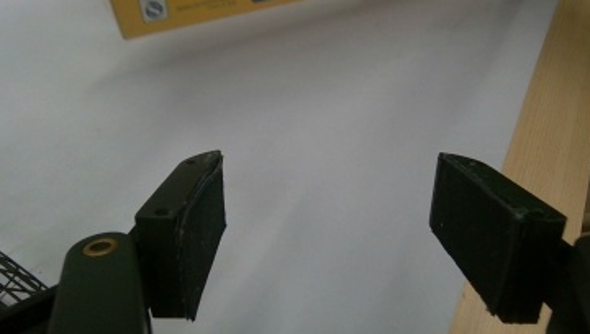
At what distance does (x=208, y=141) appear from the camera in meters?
0.203

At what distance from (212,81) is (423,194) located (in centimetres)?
14.6

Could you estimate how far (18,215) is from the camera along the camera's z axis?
0.169 m

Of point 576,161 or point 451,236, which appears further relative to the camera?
point 576,161

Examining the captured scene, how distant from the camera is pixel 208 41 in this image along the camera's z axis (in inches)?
9.17

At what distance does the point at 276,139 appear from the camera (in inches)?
8.31

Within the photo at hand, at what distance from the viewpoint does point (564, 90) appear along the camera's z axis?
0.289m

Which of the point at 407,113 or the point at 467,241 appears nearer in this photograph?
the point at 467,241

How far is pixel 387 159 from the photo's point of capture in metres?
0.219

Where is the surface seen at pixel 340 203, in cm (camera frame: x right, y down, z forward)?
(2.5, 2.1, 20.1)

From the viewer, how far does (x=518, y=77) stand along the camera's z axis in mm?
266

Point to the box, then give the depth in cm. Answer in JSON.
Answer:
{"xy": [192, 4], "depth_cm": 20.4}

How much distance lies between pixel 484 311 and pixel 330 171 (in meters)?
0.116

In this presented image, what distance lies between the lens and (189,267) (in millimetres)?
76

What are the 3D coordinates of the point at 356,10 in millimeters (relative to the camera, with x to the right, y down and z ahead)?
(46, -118, 269)

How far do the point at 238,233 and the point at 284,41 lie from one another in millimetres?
136

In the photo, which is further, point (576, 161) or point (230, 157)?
point (576, 161)
